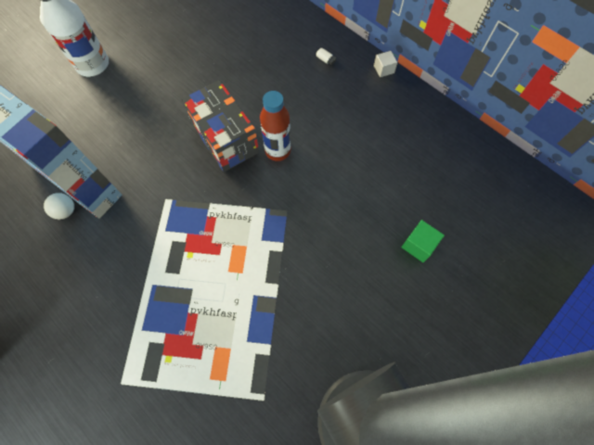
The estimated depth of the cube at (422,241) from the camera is 633 millimetres.
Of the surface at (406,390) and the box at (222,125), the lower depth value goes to the surface at (406,390).
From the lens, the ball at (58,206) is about 663 millimetres away.
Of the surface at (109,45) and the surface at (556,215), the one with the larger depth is the surface at (109,45).
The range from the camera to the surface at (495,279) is 652 millimetres.
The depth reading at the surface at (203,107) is 683 millimetres.
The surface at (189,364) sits 610 millimetres from the camera.
